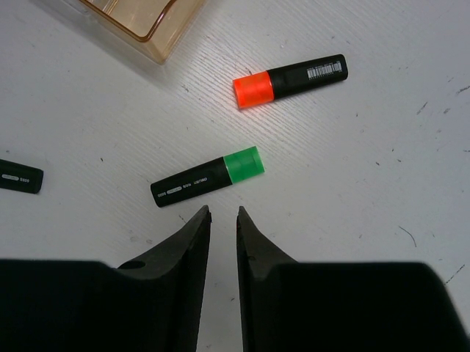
[request] Do you know how far the fingertips are from the orange-capped highlighter, in millimetres? Leave out the unit.
[reply] 149
[request] Looking at this frame, how far are the fingertips from the orange cap, in millimetres? Leave out the unit.
[reply] 145
